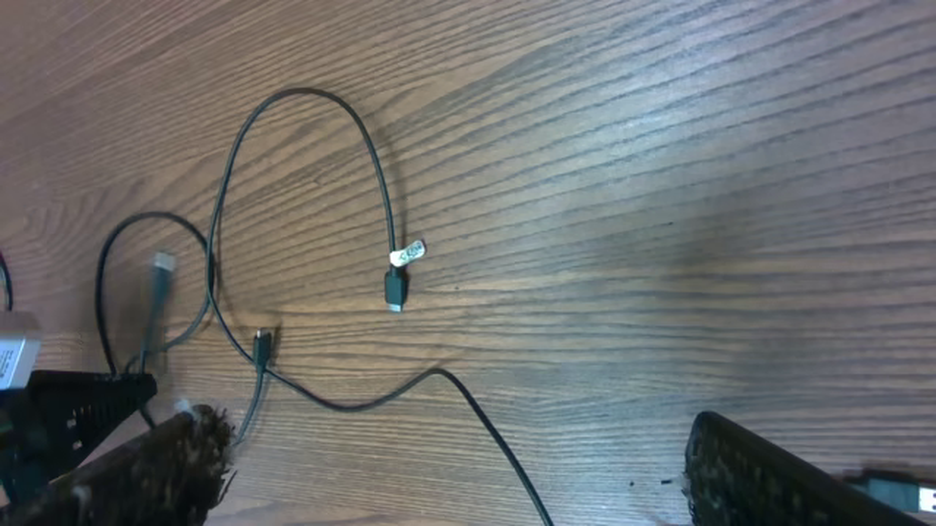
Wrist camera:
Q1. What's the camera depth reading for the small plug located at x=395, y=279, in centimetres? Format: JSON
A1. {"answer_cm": 29.7}

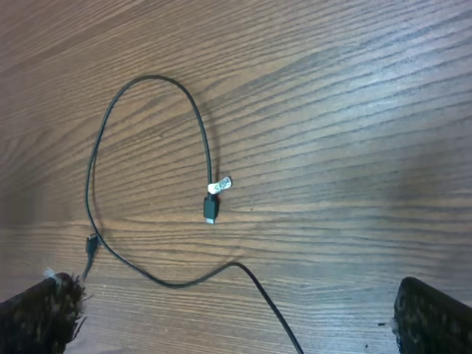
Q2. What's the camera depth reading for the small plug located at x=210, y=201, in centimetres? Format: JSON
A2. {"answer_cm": 30.2}

